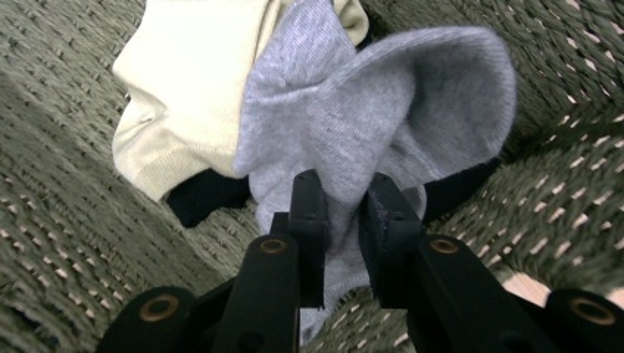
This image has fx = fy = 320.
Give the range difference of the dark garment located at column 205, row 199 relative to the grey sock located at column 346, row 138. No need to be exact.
Approx. 79 mm.
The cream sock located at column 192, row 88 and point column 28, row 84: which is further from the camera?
Point column 28, row 84.
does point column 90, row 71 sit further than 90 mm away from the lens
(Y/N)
Y.
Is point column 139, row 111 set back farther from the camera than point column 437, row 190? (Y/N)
Y.
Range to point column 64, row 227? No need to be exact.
Approx. 195 mm.
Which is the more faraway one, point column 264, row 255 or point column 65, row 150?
Point column 65, row 150.
